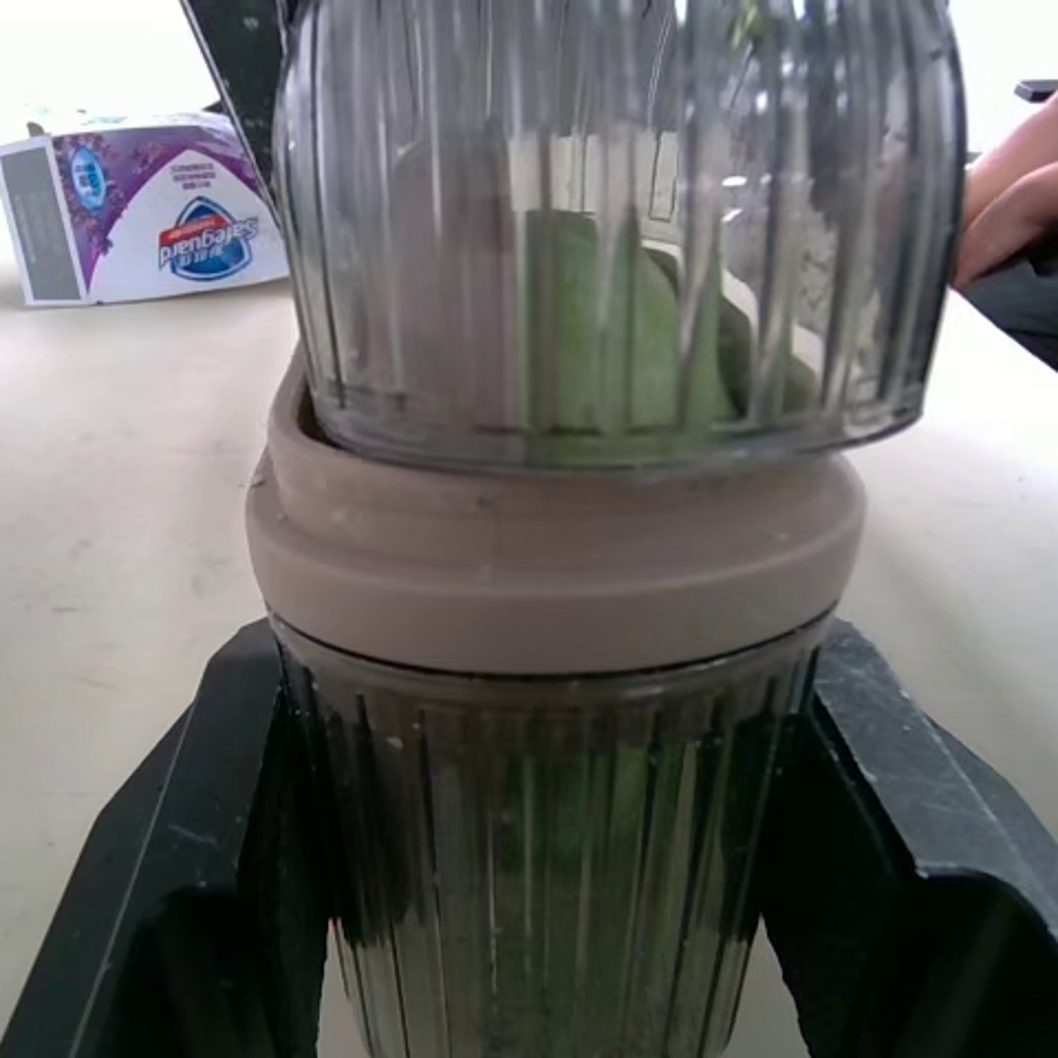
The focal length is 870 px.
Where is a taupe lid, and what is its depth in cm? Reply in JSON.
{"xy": [444, 571], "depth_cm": 5.7}
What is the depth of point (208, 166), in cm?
30.1
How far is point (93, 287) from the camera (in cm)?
32.1
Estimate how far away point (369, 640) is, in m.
0.060
